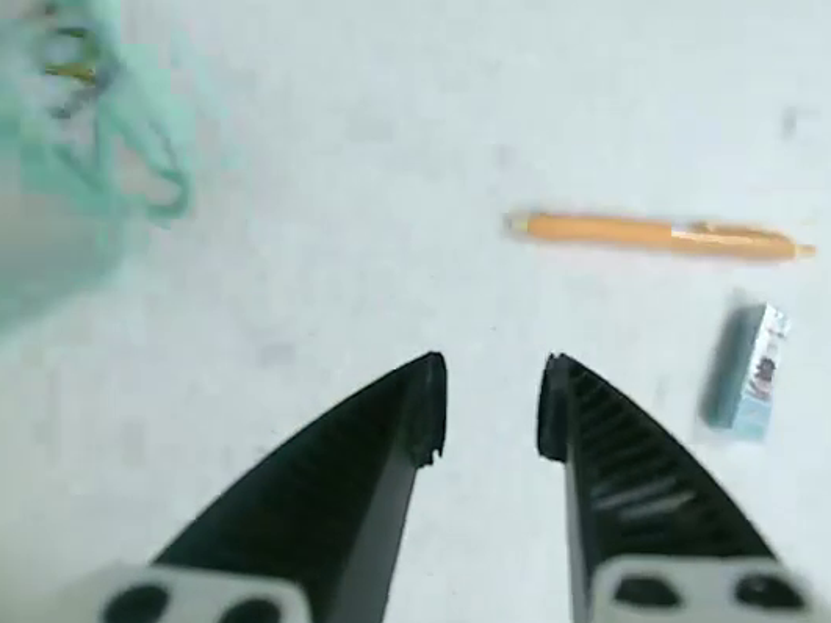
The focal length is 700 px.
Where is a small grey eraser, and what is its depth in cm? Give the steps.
Location: (745, 371)
Opposite edges: (730, 436), (756, 302)
Size in pixels = √((756 − 730)² + (436 − 302)²) = 136 px
True size ≈ 6.6 cm
Depth = focal length × true size / size in pixels = 700 × 6.6 / 136 = 34.0 cm
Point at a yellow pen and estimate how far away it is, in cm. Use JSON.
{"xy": [659, 234], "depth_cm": 33.5}
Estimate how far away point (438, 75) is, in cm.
32.3
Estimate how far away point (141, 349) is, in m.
0.270
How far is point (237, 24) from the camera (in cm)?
30.3
